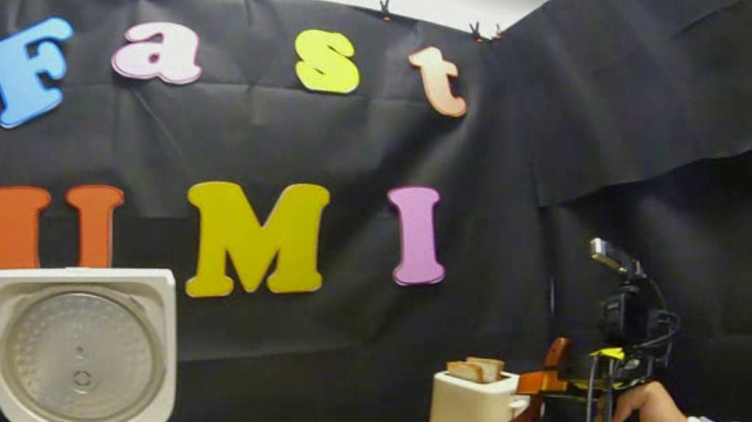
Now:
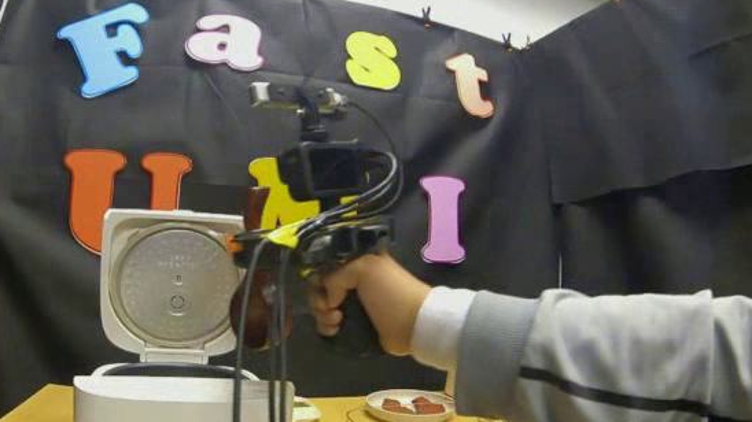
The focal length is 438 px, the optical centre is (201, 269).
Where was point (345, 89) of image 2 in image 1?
[296, 96]
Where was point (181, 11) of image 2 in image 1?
[109, 22]
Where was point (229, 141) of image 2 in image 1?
[166, 166]
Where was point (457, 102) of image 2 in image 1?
[425, 101]
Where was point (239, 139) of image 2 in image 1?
[176, 162]
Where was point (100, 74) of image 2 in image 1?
[20, 100]
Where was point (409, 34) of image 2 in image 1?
[367, 30]
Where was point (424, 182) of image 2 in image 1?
[393, 195]
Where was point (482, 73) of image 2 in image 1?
[450, 67]
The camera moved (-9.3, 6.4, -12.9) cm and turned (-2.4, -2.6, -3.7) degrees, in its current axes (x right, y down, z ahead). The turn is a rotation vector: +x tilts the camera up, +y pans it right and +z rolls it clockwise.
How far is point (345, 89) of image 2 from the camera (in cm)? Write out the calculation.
In image 1: (296, 96)
Lens distortion: too large to triangulate
Estimated depth ≈ 107.5 cm
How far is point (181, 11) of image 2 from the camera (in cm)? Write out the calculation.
In image 1: (109, 22)
Lens distortion: too large to triangulate
Estimated depth ≈ 107.4 cm
